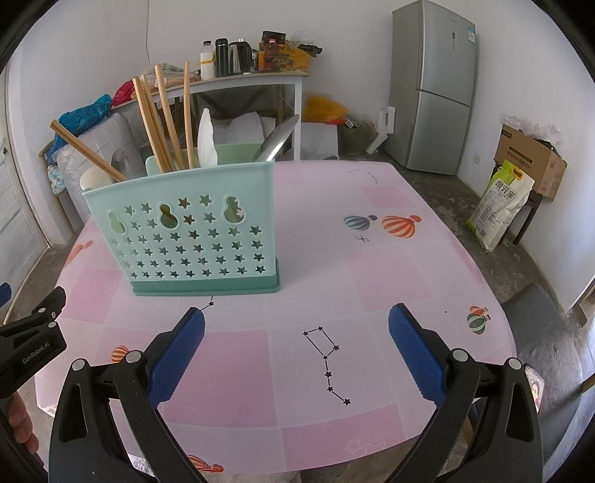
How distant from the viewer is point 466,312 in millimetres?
210

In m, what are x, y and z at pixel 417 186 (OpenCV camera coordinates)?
(0.931, -0.450, 1.520)

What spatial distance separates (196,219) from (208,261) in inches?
1.95

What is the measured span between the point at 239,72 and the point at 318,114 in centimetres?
100.9

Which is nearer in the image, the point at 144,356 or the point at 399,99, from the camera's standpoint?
the point at 144,356

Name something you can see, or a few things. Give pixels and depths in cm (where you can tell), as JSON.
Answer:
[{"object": "metal spoon", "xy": [277, 139], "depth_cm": 15.7}, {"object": "white plastic spoon", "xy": [206, 139], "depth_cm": 15.1}, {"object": "long wooden chopsticks", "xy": [170, 119]}]

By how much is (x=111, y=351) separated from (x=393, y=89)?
7.959ft

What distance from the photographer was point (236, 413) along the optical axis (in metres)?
0.142

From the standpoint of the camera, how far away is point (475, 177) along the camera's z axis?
1.513m

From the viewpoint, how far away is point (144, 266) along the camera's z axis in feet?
0.662

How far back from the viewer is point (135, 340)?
180mm

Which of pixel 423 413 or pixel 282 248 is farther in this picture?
pixel 282 248

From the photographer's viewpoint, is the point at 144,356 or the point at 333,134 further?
the point at 333,134

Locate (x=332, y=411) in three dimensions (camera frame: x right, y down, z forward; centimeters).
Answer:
(3.0, 13.2, 14.5)

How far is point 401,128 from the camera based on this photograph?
166.6 cm

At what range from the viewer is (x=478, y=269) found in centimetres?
27.1

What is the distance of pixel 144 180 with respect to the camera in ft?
0.469

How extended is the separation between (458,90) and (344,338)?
2115 mm
